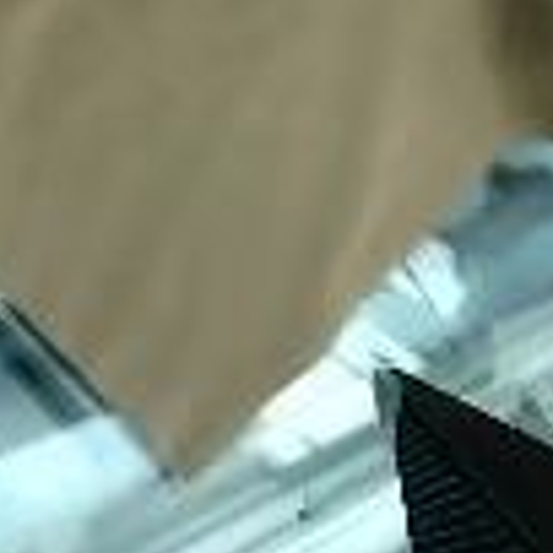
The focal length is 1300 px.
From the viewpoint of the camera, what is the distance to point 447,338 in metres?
0.508

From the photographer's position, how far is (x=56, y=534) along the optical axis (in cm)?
37.4

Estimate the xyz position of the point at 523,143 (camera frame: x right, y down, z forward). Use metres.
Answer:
(0.077, -0.042, 0.425)

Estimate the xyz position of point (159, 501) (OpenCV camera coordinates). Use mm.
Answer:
(-37, 71, 411)

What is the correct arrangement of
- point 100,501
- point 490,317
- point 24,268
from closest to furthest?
point 24,268 → point 100,501 → point 490,317

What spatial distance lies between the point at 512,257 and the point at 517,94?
12.0 cm

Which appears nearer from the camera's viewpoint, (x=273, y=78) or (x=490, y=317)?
(x=273, y=78)

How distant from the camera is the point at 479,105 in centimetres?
38.5

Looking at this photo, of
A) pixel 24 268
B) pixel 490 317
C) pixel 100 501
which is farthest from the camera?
pixel 490 317

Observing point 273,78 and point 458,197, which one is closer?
point 273,78

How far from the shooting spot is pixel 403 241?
0.398m

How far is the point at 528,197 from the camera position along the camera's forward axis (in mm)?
482

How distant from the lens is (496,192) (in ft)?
1.513

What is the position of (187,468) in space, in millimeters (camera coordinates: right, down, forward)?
(-27, 58, 397)

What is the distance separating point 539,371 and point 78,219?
34.1cm

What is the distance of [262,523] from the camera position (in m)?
0.459

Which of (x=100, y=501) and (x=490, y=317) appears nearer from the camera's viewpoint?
(x=100, y=501)

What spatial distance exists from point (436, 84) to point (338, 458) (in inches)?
7.15

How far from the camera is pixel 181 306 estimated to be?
1.088ft

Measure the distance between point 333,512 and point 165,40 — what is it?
26.6 centimetres

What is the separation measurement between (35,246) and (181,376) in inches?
3.48

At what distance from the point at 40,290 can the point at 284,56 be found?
7.7 cm

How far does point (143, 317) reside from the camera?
0.322 metres
